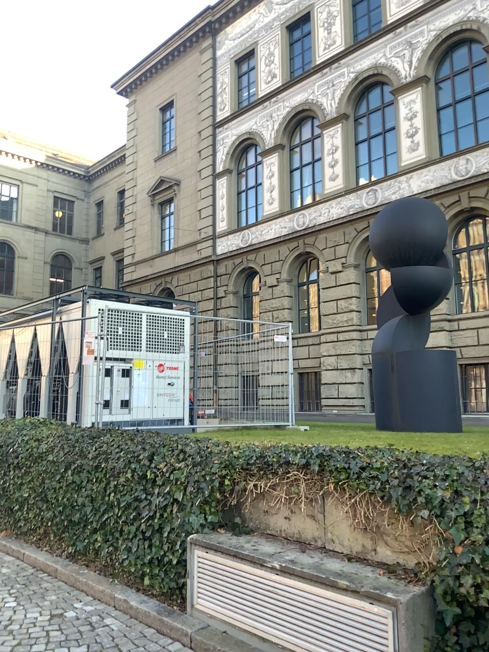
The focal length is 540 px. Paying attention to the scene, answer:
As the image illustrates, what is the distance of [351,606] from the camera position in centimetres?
282

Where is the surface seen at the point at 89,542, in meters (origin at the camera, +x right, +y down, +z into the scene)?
(-1.41, 2.04, 4.93)

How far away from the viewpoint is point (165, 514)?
4172 millimetres

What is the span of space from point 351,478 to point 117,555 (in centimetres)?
237

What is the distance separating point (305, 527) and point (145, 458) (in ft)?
5.79

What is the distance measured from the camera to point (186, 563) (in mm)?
3873

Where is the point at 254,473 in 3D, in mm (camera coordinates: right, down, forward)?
(80, 1106, 3865)

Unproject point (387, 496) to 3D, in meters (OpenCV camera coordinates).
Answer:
(0.82, 1.01, 3.08)

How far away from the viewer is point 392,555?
3053 mm

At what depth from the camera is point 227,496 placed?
13.0ft

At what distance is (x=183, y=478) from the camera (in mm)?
4270

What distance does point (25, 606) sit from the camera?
13.2 feet

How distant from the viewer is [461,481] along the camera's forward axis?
277cm

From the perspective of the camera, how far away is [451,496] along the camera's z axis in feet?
9.07
